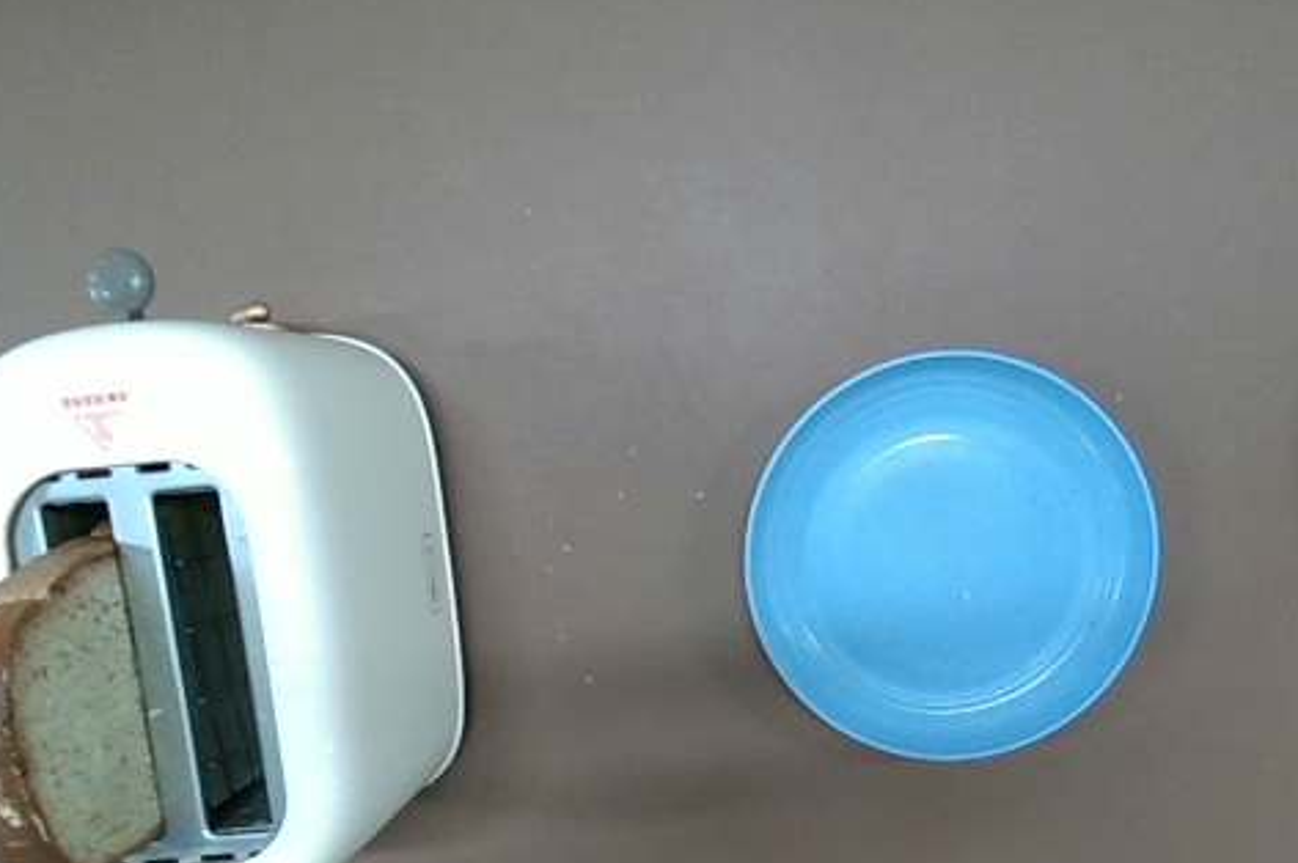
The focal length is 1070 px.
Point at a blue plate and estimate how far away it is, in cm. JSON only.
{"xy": [952, 526], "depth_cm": 52.8}
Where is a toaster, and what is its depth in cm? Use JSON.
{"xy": [248, 452], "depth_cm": 37.7}
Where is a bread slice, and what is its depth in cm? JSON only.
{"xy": [42, 691], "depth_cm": 33.3}
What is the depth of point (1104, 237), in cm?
51.4
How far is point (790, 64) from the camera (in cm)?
50.6
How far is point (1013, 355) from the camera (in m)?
0.52
